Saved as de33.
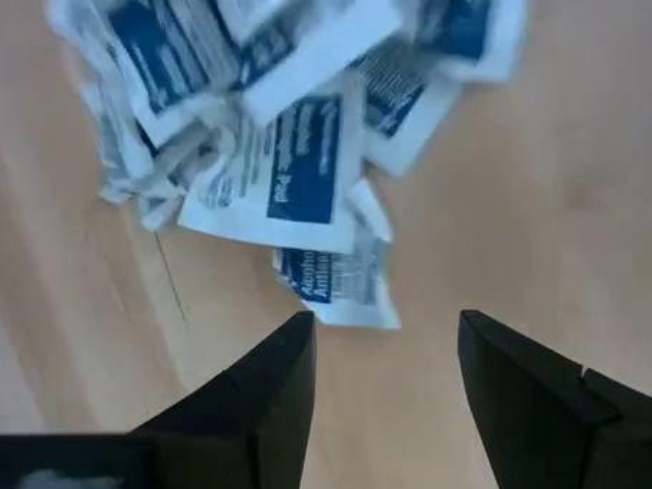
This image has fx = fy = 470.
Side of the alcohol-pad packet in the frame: right.
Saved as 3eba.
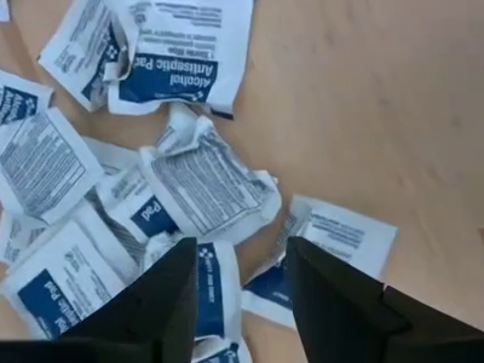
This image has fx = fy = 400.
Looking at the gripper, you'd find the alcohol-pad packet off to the left in this shot.
